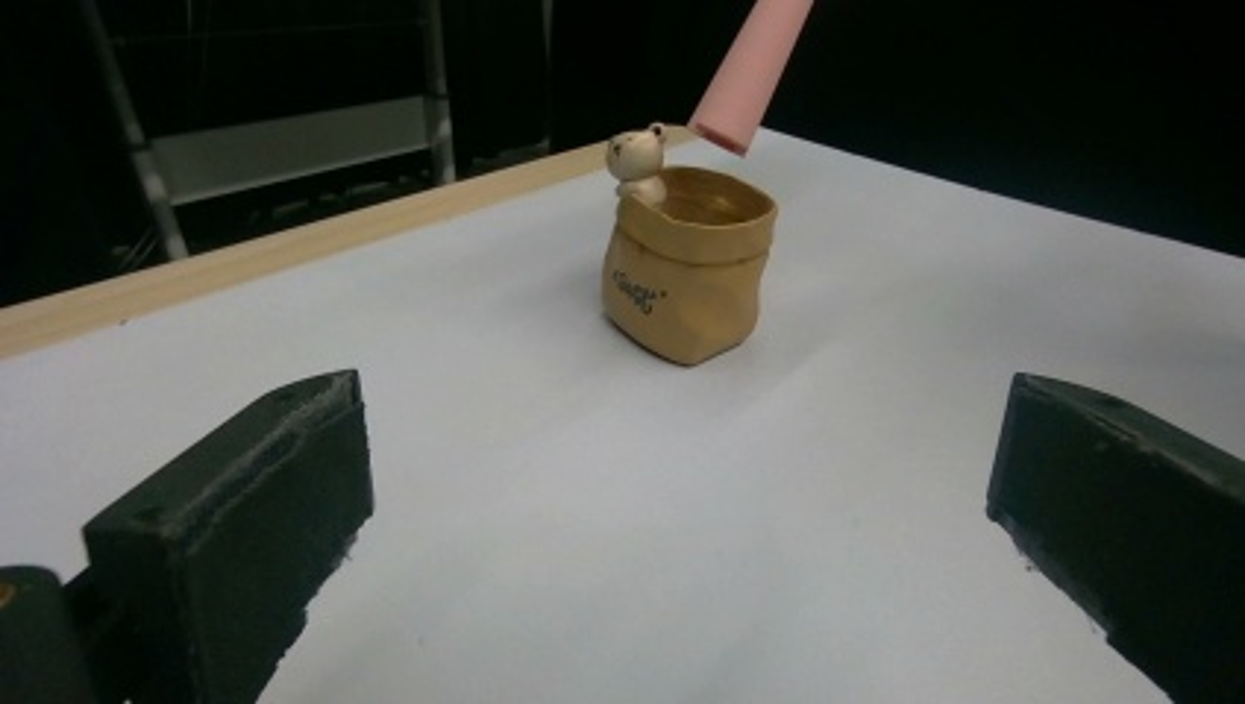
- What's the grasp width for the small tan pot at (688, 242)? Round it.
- Around 8 cm across.
